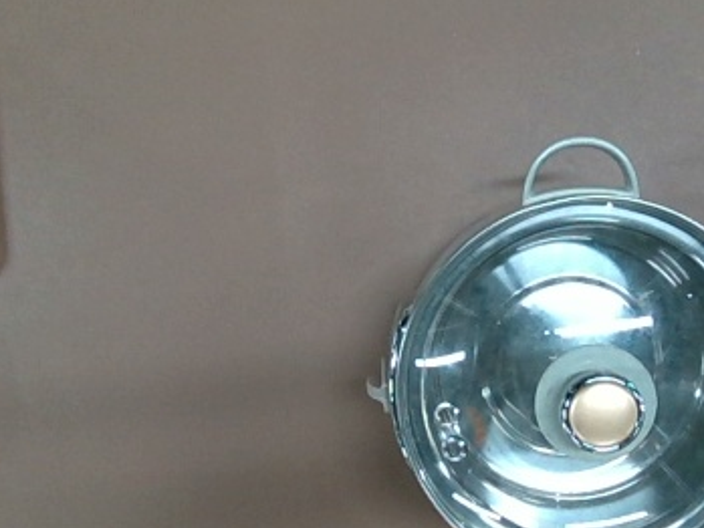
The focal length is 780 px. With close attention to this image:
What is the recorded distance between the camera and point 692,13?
570 millimetres

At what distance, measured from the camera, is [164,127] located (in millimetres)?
634

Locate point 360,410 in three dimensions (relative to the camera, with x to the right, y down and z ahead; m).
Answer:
(0.007, 0.116, 0.616)

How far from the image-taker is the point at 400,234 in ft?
1.993

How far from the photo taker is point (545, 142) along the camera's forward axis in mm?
589

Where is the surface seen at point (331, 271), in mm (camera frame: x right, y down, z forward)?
(-14, 7, 617)

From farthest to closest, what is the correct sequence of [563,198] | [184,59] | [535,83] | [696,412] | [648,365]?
[184,59] > [535,83] > [648,365] > [696,412] > [563,198]

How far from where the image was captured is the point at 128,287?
0.642 meters

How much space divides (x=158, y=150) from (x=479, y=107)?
248 mm

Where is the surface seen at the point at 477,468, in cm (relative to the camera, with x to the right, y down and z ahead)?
(8.6, 14.2, 52.5)

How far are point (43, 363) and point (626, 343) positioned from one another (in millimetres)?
457

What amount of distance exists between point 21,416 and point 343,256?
29.4 cm

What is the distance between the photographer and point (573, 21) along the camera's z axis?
23.00 inches

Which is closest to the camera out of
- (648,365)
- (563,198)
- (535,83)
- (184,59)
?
(563,198)

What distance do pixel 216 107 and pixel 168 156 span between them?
53 millimetres

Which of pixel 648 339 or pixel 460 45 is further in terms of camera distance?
pixel 460 45

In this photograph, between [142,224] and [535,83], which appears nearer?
[535,83]

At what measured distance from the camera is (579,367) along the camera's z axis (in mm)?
425

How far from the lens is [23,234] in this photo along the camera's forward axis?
654mm

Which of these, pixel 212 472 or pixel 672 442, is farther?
pixel 212 472

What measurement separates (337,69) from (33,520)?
0.440 m

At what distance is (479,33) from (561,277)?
0.194 m

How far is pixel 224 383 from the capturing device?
632 millimetres
